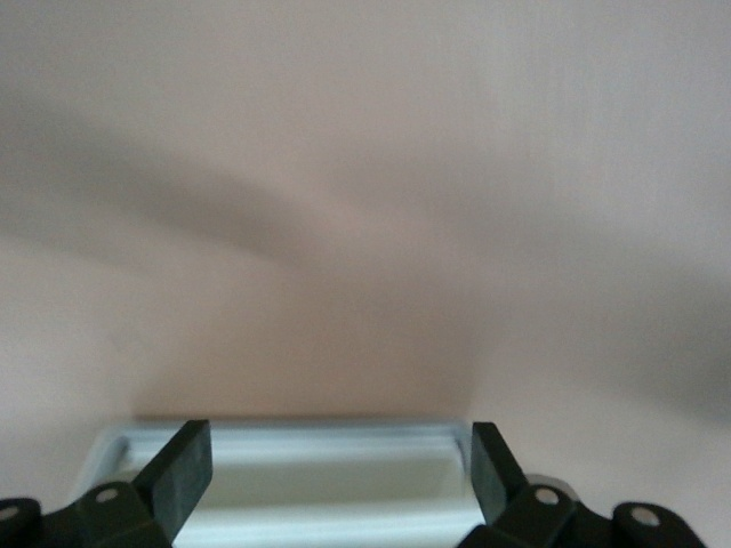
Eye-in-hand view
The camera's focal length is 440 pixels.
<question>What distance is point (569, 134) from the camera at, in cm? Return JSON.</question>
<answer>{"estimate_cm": 26.1}</answer>
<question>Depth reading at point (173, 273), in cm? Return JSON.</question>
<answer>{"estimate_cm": 27.6}</answer>
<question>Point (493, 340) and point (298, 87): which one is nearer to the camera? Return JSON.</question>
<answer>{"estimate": "point (298, 87)"}</answer>
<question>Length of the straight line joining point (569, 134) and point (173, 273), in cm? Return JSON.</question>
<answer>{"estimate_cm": 25.6}</answer>
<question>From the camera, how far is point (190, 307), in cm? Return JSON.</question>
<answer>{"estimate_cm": 29.0}</answer>
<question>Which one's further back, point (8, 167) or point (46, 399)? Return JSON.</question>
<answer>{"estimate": "point (46, 399)"}</answer>
